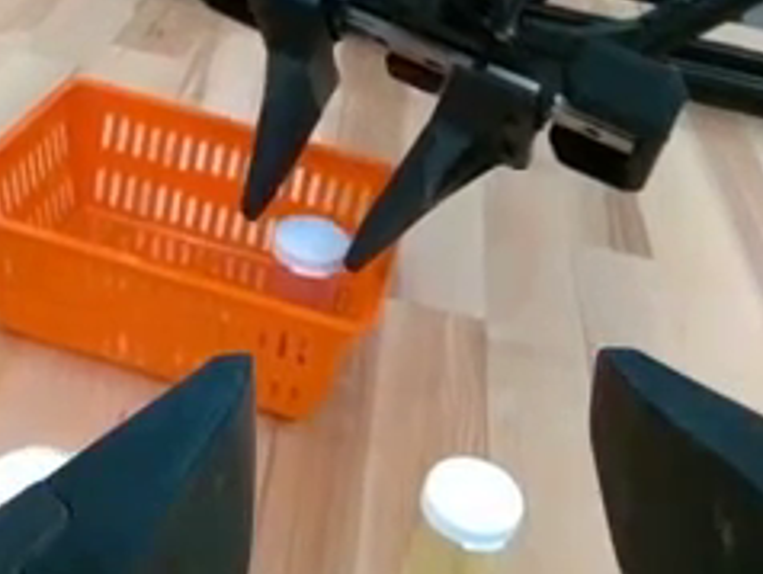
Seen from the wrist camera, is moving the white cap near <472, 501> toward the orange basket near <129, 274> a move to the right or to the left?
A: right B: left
B
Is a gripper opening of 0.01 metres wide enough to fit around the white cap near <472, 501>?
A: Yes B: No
B
